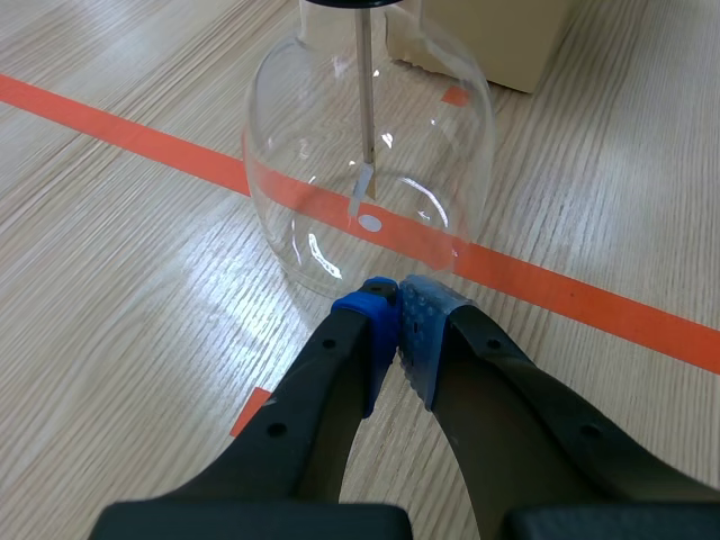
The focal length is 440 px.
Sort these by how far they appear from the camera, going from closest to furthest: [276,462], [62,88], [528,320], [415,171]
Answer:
[276,462]
[528,320]
[415,171]
[62,88]

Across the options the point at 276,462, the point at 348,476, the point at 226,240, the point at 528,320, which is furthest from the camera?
the point at 226,240

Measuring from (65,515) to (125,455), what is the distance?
0.025 m

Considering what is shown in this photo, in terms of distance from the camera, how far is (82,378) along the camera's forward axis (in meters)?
0.176

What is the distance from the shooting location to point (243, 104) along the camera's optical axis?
0.263 m

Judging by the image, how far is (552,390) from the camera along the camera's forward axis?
0.088m

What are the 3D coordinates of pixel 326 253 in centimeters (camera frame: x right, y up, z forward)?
(-1.7, 1.1, 20.3)

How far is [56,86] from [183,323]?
206 millimetres

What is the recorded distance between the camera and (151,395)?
0.172 metres

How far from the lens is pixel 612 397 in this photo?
0.548ft

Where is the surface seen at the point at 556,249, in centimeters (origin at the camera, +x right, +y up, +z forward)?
(8.9, 1.4, 20.4)

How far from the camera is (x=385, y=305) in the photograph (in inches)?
5.11

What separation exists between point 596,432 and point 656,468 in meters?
0.010

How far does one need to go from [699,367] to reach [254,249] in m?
0.193

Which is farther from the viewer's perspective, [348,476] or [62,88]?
[62,88]

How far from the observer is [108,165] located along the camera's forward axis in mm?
239

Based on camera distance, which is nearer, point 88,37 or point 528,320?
point 528,320

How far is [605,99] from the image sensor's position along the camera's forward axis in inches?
10.20

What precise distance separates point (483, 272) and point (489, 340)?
9.6cm

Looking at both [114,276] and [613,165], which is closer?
[114,276]

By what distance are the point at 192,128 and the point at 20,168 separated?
94mm

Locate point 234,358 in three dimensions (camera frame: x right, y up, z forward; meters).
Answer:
(-0.052, -0.032, 0.179)

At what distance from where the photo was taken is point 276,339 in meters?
0.183
